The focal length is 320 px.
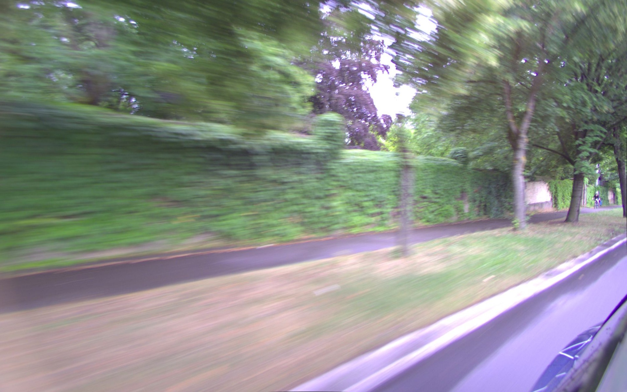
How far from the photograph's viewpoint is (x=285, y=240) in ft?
26.4

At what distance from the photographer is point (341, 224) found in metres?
9.36

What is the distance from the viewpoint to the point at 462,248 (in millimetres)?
7496

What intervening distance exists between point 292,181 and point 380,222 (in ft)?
13.6

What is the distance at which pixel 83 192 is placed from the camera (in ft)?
17.9

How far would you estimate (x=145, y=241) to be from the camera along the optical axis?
6.12m

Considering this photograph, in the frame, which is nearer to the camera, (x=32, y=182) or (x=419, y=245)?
(x=32, y=182)

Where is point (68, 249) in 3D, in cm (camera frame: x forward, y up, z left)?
(546, -92, 406)

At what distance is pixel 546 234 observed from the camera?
33.9 ft

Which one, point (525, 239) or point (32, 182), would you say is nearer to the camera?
point (32, 182)

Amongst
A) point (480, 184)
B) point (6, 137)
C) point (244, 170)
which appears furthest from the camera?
point (480, 184)

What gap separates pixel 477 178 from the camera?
16.2 metres

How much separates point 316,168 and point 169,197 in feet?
13.3

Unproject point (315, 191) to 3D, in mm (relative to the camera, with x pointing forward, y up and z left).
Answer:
(8937, 15, -175)

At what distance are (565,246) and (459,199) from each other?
7.39 metres

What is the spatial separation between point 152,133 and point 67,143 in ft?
4.32

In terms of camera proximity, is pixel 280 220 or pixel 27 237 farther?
pixel 280 220

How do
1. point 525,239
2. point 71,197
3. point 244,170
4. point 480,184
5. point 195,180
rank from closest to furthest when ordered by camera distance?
1. point 71,197
2. point 195,180
3. point 244,170
4. point 525,239
5. point 480,184

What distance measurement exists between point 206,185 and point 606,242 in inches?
445

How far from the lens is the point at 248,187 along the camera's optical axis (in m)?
7.55

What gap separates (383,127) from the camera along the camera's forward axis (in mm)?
35528

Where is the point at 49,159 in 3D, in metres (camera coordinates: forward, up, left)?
(5.15, 0.50, 4.13)

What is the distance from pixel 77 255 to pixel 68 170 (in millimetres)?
1420
